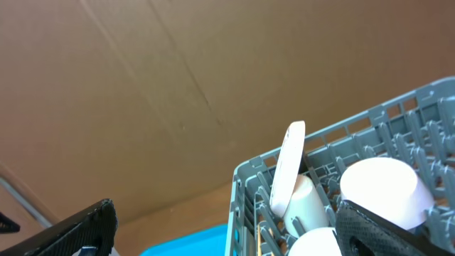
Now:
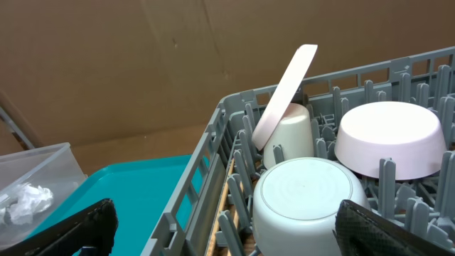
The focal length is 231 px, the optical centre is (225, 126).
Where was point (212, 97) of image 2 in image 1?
[224, 162]
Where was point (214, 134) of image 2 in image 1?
[237, 208]
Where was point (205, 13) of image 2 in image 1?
[203, 98]
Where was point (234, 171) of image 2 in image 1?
[262, 240]
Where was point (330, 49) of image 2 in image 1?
[316, 102]
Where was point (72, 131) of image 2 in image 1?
hidden
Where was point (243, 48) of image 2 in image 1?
[241, 117]
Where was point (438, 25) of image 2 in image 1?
[397, 67]
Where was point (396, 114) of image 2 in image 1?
[382, 173]
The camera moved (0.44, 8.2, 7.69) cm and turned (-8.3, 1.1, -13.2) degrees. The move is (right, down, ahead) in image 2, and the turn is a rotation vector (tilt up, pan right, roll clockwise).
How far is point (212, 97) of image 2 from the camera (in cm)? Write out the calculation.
In image 1: (224, 162)
Lens distortion: small
Corrected for the turn = (224, 162) rotated by (8.3, -1.1, 13.2) degrees = (215, 127)
Disparity in y = 127 - 97 = 30 px
Pixels from centre = 127 - 126 = 1 px
Depth = (focal length * move down - pixels from centre * move ahead) / disparity = (231 * 8.2 - 1 * 7.69) / 30 = (1894.2 - 7.69) / 30 = 1886.51 / 30 = 62.9 cm
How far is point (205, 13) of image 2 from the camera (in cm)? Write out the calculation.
In image 1: (203, 98)
Lens distortion: small
Corrected for the turn = (203, 98) rotated by (8.3, -1.1, 13.2) degrees = (209, 58)
Disparity in y = 58 - 13 = 45 px
Pixels from centre = 58 - 126 = -68 px
Depth = (focal length * move down - pixels from centre * move ahead) / disparity = (231 * 8.2 - (-68) * 7.69) / 45 = (1894.2 - (-522.92)) / 45 = 2417.12 / 45 = 53.7 cm
